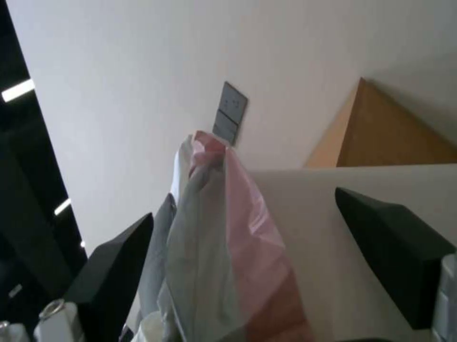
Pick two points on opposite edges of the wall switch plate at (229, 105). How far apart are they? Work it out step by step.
Physical size ≈ 8.9 cm
Edges: (223, 113), (240, 92)
Size in the image = √((240 - 223)² + (113 - 92)²) = 27 px
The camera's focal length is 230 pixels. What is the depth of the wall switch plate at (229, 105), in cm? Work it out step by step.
Distance from the camera = focal length × physical size / size in the image = 230 × 8.9 / 27 = 75.8 cm
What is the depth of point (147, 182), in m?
1.335
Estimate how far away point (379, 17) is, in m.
0.478
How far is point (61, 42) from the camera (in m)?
1.139
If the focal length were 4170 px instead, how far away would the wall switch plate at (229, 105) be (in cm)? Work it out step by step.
Distance from the camera = focal length × physical size / size in the image = 4170 × 8.9 / 27 = 1374.6 cm
